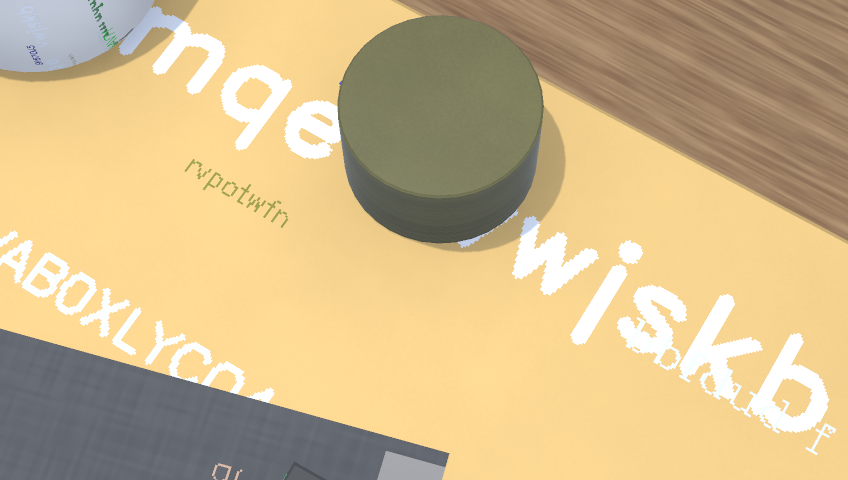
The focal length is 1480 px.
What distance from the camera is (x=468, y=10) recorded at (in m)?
1.36

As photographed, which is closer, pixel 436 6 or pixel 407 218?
pixel 407 218

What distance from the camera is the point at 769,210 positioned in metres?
0.43

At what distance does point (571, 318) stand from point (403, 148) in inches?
2.73

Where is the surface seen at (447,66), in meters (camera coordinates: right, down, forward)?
(0.007, -0.049, 0.417)

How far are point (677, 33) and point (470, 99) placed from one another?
0.97 m

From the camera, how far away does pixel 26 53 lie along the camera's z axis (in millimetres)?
438

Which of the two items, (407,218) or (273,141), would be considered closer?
(407,218)

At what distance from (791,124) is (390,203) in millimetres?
964

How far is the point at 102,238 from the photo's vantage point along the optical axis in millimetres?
434

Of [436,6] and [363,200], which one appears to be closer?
[363,200]

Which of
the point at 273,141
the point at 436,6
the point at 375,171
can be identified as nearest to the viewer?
the point at 375,171

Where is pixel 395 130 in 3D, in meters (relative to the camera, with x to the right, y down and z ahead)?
(-0.008, -0.030, 0.409)

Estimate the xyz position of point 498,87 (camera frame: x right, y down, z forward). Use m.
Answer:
(0.021, -0.043, 0.414)

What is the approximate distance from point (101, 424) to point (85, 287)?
42 mm

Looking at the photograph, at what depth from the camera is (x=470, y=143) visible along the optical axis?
40.8cm

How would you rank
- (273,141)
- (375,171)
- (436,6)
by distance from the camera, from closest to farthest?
(375,171) → (273,141) → (436,6)

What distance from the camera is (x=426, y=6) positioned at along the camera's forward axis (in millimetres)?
1364

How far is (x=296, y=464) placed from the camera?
1.077 feet

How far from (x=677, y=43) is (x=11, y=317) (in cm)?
100.6

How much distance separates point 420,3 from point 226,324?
0.97 metres

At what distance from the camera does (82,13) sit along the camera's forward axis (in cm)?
42.9

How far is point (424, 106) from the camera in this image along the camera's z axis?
41.2cm
